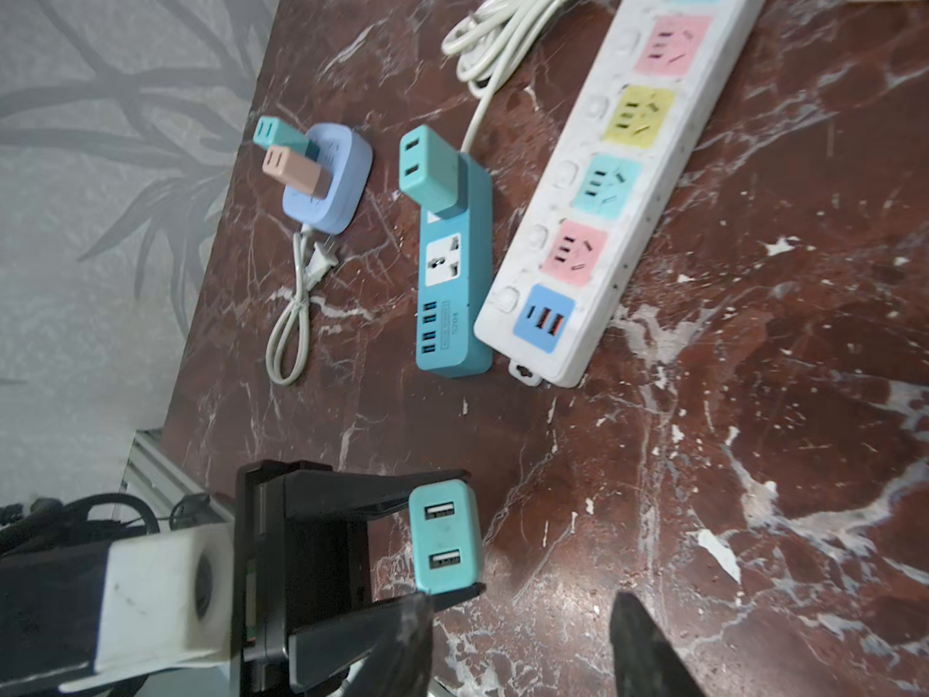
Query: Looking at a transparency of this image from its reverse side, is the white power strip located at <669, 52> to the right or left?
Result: left
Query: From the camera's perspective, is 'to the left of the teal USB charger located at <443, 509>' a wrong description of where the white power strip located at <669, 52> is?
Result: yes
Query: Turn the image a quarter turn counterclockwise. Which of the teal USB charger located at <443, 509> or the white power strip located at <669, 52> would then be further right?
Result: the teal USB charger
